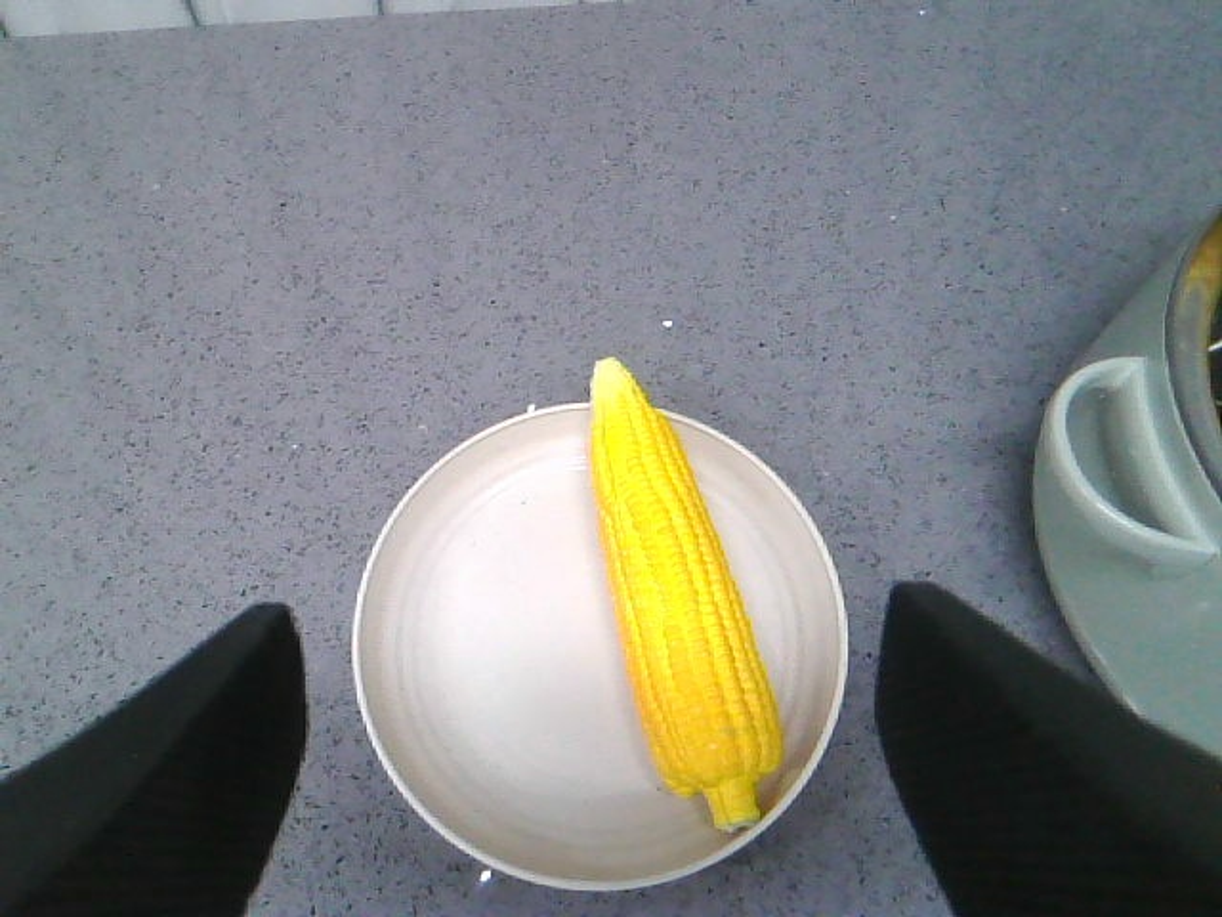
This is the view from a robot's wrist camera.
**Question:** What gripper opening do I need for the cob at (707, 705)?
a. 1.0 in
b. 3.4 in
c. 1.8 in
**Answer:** c. 1.8 in

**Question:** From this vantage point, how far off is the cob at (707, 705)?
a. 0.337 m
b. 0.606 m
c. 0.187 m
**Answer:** a. 0.337 m

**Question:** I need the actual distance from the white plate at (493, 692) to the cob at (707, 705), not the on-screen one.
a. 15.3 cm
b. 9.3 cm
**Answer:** b. 9.3 cm

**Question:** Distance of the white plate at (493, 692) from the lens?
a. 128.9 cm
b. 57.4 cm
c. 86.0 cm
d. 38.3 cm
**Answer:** d. 38.3 cm

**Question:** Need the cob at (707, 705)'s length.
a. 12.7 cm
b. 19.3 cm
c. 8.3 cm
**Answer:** b. 19.3 cm

